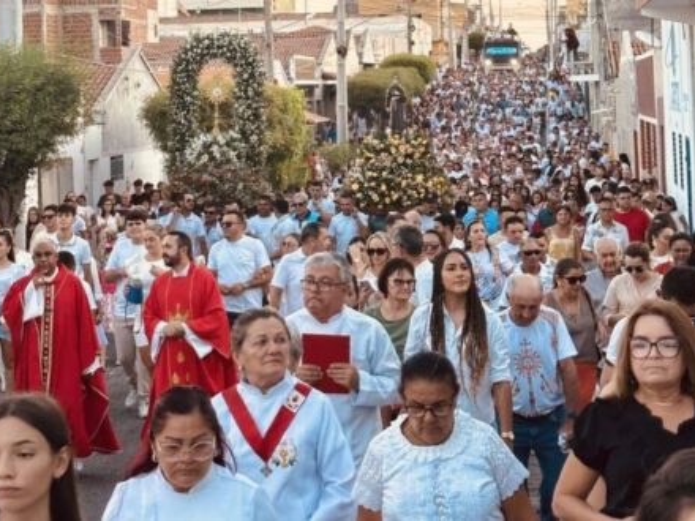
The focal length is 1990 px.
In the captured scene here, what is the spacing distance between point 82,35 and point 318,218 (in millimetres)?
37572

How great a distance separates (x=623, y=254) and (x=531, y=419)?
368cm

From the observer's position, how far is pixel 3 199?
2791 centimetres

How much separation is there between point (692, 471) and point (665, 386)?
3197 mm

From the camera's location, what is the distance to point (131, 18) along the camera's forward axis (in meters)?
63.8

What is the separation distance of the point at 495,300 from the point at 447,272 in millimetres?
5918

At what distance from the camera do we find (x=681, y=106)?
99.2ft

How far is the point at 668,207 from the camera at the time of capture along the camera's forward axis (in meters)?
21.7

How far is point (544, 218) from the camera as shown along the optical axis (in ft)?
76.9

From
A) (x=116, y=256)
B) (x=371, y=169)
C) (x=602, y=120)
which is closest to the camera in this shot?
(x=116, y=256)

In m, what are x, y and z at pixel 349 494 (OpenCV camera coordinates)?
(0.01, 0.88, 7.50)

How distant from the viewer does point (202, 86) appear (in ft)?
146

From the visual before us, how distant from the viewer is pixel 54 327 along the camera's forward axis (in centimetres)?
1385

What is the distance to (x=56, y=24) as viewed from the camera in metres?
61.0

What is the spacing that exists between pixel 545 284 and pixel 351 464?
7211 mm

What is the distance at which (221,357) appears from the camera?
13032 millimetres

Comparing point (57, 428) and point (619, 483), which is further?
point (619, 483)

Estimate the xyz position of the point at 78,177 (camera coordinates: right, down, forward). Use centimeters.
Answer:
(-605, -186, 4473)

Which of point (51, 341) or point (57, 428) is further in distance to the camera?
point (51, 341)

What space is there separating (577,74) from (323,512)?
5884 cm

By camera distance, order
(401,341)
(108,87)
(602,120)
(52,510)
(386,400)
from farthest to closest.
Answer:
1. (602,120)
2. (108,87)
3. (401,341)
4. (386,400)
5. (52,510)

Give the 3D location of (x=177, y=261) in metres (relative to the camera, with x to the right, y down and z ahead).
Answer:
(-1.13, 0.01, 13.30)

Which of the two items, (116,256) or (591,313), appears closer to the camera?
(591,313)
